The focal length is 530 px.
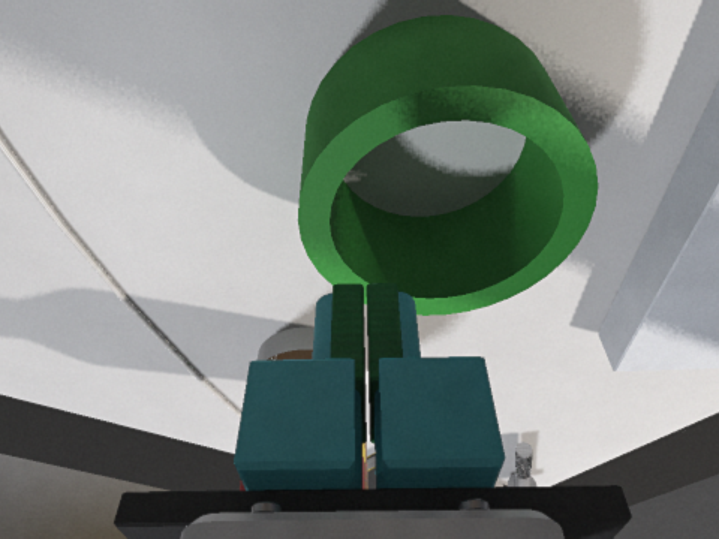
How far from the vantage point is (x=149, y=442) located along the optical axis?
1.289 feet

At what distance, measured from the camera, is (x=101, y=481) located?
2.380m

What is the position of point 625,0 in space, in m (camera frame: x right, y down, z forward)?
(0.086, -0.087, 0.173)

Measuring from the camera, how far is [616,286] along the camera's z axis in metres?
0.274

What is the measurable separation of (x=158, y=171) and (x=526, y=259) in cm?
14.9

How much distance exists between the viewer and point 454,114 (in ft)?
0.484

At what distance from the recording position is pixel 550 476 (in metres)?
0.445

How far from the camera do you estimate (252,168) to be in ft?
0.710

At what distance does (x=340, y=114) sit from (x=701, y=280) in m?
0.178

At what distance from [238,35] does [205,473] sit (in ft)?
1.199

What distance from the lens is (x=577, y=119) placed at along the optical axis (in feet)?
0.668

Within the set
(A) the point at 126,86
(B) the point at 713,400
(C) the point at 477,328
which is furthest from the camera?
(B) the point at 713,400

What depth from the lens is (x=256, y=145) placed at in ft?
0.685

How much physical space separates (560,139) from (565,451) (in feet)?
1.075

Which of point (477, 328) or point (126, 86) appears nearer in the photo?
point (126, 86)

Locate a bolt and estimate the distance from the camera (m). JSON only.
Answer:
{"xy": [523, 466], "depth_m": 0.389}

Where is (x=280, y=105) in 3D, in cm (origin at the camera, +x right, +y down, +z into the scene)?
(-2.9, -6.1, 19.7)
